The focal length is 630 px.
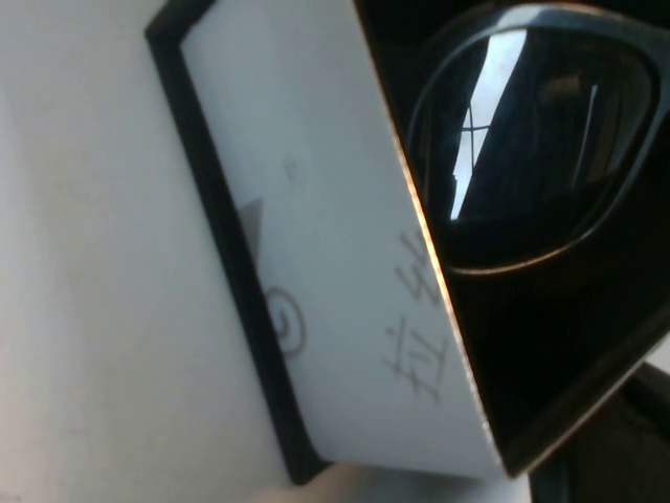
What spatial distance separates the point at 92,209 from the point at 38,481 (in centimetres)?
4.5

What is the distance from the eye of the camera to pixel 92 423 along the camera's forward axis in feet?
0.340

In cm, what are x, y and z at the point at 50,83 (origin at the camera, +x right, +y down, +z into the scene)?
(-4.9, -3.1, 11.1)

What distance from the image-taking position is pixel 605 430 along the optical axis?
0.084 metres

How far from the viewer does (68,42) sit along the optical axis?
0.114 metres

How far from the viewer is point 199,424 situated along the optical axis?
4.51 inches

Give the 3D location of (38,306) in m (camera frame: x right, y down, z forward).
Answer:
(-0.047, 0.008, 0.103)

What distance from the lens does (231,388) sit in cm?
12.0

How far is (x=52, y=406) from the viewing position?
0.101 meters

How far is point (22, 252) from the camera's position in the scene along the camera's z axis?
103 mm

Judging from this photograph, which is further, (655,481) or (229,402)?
(229,402)

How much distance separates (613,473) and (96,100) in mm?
101

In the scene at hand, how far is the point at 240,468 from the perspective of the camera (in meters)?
0.118

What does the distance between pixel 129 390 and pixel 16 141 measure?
46 mm

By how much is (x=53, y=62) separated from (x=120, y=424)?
0.064 metres

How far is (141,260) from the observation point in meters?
0.114

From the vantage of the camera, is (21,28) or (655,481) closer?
(655,481)

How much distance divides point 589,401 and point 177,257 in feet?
0.243

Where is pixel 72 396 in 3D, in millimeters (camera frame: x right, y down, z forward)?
(-42, 22, 103)

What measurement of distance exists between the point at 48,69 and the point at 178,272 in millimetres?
42

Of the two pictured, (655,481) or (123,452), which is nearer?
(655,481)
